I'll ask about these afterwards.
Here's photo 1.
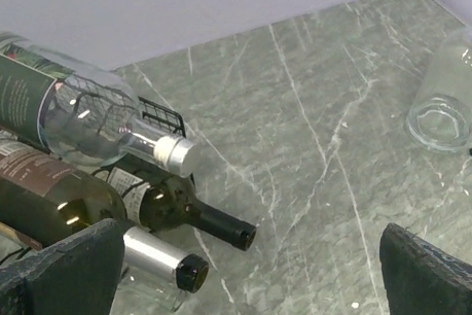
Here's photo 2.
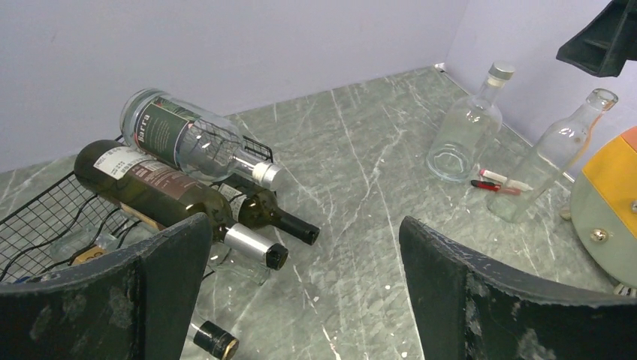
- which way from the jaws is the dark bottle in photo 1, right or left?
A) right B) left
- B)
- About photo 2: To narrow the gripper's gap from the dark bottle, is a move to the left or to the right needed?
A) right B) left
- B)
